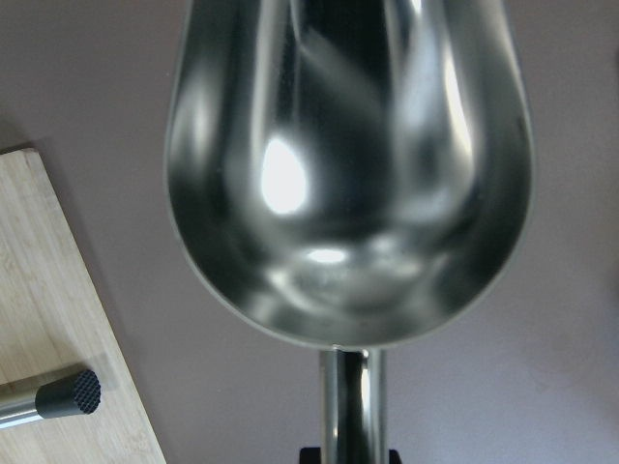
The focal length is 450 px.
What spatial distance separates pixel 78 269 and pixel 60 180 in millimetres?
65

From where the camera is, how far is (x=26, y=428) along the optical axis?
35.6 cm

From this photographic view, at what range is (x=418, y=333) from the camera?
17.2 centimetres

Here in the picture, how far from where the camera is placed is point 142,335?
35.3 cm

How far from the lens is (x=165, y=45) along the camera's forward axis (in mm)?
296

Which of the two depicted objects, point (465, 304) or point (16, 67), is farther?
point (16, 67)

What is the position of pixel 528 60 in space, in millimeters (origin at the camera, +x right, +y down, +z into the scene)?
(146, -114, 299)

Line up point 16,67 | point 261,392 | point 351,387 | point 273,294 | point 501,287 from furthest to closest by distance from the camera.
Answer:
1. point 261,392
2. point 501,287
3. point 16,67
4. point 273,294
5. point 351,387

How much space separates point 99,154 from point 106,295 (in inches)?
4.25

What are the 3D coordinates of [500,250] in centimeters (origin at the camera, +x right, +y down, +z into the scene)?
(8.2, 0.9, 19.4)

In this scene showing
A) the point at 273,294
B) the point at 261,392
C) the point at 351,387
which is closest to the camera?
the point at 351,387

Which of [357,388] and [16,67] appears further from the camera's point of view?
[16,67]

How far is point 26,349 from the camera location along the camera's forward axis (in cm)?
33.8

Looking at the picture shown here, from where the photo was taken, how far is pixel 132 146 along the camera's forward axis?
31.3 cm

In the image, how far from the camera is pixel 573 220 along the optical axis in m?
0.330

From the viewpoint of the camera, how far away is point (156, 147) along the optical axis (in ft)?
1.030

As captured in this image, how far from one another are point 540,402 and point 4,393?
432mm

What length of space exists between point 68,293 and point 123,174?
9.7 centimetres

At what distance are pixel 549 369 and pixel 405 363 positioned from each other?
0.118 m

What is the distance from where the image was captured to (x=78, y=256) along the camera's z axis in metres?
0.329

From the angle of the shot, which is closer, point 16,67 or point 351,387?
point 351,387

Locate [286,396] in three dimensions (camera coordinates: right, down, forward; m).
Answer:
(-0.020, 0.137, 0.369)

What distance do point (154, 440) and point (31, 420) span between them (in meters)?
0.095
